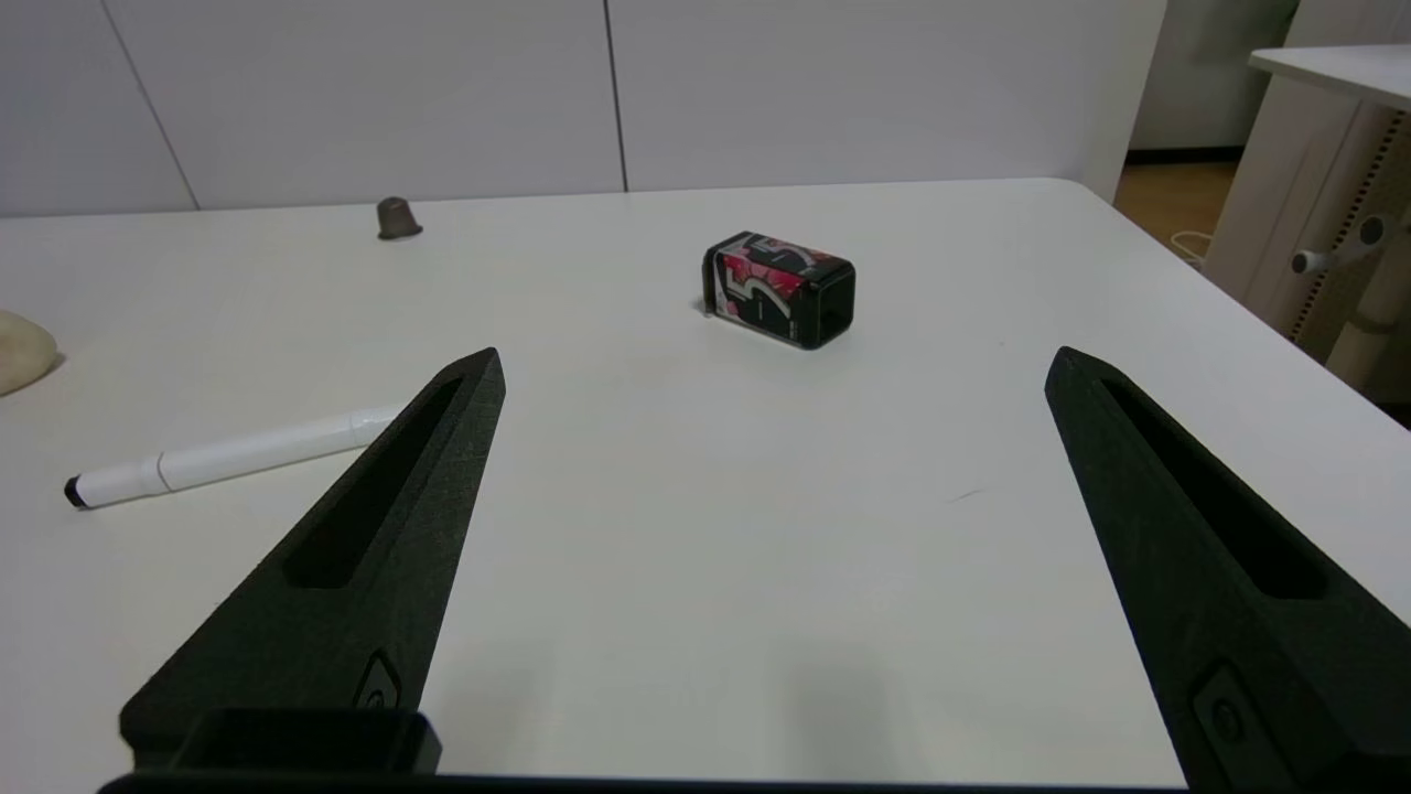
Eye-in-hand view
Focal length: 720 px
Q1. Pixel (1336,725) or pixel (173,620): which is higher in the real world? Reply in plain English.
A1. Pixel (1336,725) is higher.

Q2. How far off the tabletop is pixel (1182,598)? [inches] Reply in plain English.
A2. It's 5.5 inches up.

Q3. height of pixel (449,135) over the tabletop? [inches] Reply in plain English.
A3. It's 2.3 inches up.

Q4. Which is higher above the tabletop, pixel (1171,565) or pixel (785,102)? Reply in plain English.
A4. It's pixel (1171,565).

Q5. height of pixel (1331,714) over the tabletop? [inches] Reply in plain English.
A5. Its height is 5.8 inches.

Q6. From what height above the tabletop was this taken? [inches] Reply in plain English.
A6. It's 8.1 inches up.

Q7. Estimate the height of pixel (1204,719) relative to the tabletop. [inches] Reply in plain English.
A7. Its height is 5.2 inches.

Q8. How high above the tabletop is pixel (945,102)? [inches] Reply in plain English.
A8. It's 2.7 inches up.

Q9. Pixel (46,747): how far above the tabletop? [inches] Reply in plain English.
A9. It's 0.0 inches up.

